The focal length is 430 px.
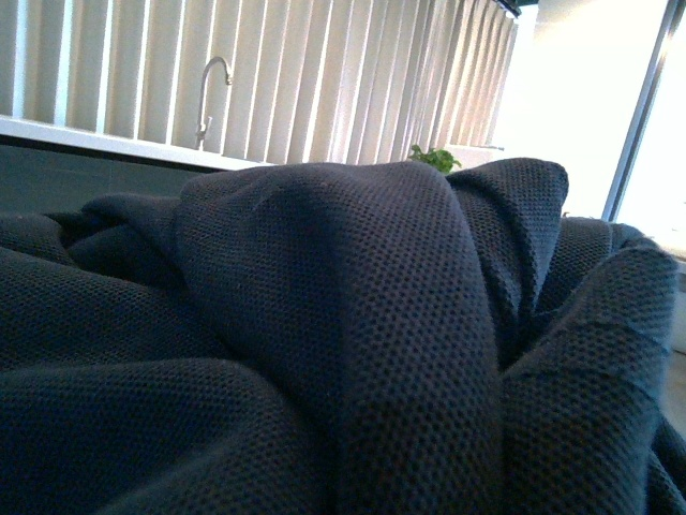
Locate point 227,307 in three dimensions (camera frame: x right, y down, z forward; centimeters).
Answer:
(-1.8, 0.7, 6.7)

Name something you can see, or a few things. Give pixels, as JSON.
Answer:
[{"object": "curved tap", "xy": [203, 108]}]

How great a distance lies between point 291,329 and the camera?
0.202 ft

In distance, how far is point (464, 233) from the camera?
2.43 inches

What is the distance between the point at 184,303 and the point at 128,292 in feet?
0.034

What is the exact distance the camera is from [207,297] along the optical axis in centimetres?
7.0

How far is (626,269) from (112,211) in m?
0.100

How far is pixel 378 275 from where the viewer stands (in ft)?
0.187

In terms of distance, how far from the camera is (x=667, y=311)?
6.1 centimetres

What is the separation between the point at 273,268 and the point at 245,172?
0.033 metres

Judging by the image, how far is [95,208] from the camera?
9.8 cm

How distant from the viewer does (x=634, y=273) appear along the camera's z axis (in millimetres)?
63

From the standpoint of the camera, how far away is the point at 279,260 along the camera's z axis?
0.213 ft

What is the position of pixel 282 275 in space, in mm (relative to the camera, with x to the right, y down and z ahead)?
(-9, 2, 64)
